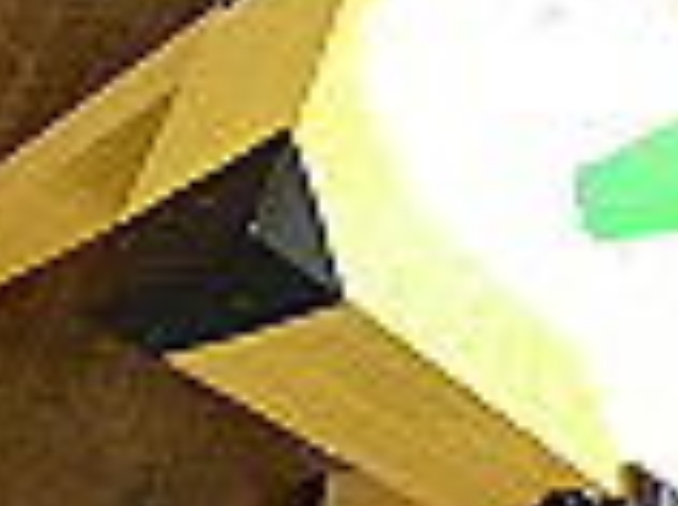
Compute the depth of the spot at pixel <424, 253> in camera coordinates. about 34.5 cm
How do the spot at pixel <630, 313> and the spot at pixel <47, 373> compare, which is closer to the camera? the spot at pixel <630, 313>
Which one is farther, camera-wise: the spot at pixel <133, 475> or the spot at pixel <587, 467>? the spot at pixel <133, 475>
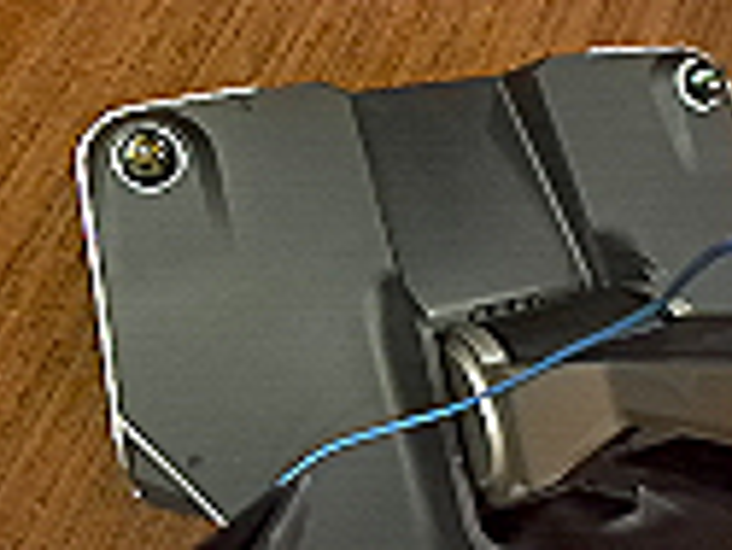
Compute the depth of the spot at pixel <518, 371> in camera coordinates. about 32.9 cm
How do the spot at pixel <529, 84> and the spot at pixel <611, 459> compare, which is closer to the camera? the spot at pixel <611, 459>
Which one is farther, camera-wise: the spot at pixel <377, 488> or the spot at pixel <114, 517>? the spot at pixel <114, 517>
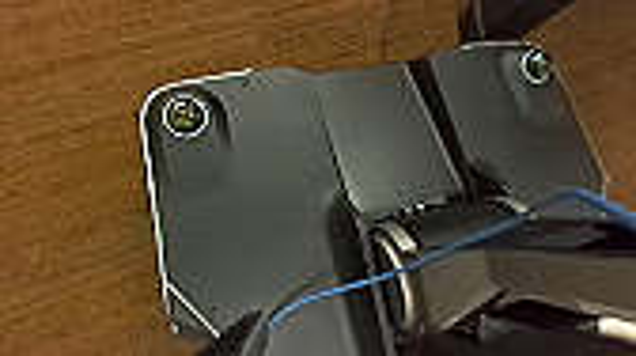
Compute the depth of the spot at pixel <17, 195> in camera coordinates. about 62.8 cm
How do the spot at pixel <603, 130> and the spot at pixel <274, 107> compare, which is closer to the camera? the spot at pixel <274, 107>
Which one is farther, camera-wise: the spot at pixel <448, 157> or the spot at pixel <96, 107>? the spot at pixel <96, 107>
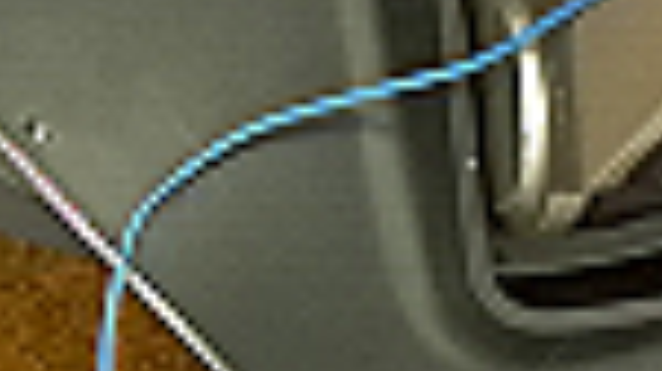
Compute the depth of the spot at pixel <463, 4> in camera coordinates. about 34.2 cm
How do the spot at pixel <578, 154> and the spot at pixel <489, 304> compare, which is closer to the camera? the spot at pixel <578, 154>
